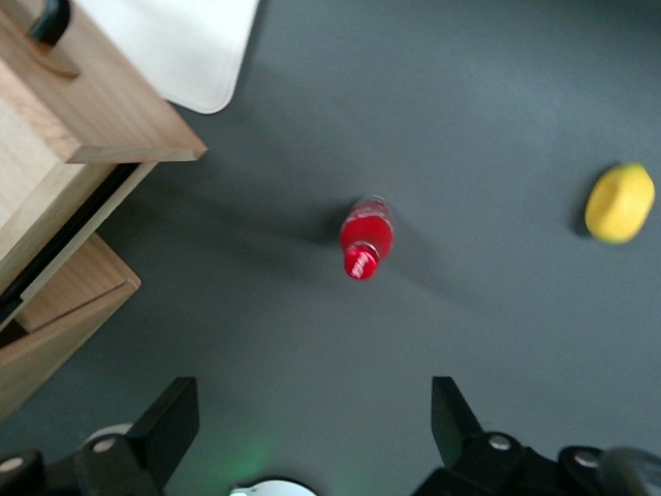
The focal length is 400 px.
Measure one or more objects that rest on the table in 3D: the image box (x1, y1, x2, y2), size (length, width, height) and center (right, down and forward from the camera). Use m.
1. red bottle: [340, 196, 394, 280]; [0.046, 0.042, 0.187]; [0.040, -0.022, 0.410] m
2. yellow lemon: [585, 162, 655, 244]; [0.084, 0.045, 0.052]; [0.314, -0.051, 0.431] m

